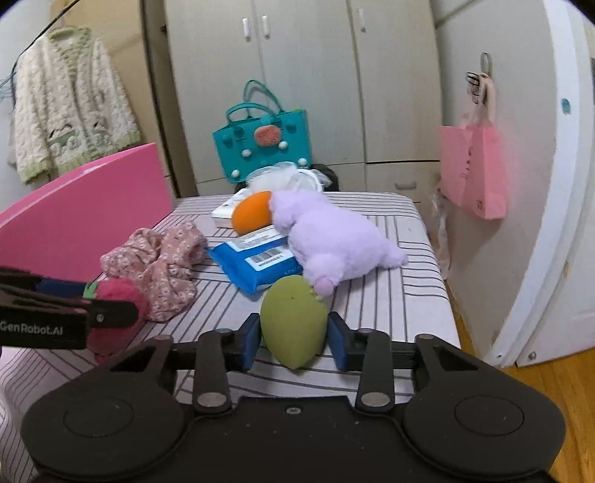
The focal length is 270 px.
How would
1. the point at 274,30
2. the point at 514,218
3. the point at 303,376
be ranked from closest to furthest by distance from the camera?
the point at 303,376
the point at 514,218
the point at 274,30

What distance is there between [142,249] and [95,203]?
0.109 m

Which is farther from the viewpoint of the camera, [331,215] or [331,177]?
[331,177]

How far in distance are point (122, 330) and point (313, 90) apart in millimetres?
1008

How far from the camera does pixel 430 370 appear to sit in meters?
0.065

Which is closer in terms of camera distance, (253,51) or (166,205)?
(166,205)

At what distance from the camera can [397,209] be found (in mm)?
312

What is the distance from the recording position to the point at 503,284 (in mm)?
645

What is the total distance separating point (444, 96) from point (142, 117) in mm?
1313

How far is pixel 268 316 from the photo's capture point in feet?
0.443

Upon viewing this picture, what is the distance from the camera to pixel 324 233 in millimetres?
178

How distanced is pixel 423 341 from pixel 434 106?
1149 mm

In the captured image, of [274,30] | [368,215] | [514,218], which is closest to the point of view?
[368,215]

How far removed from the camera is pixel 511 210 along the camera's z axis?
1.868 ft

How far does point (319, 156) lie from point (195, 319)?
964 mm

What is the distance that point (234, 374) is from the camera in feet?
0.479

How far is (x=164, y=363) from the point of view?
7.3cm

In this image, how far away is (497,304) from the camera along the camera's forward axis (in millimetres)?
684

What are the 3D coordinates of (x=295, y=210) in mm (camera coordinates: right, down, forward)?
(2, -36, 205)

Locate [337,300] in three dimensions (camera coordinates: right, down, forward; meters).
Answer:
(0.031, 0.029, 0.192)

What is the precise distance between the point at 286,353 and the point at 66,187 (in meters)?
0.264

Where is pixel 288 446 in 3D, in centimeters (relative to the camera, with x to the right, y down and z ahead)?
(-0.1, 3.5, 4.4)

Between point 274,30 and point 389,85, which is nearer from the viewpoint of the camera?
point 274,30
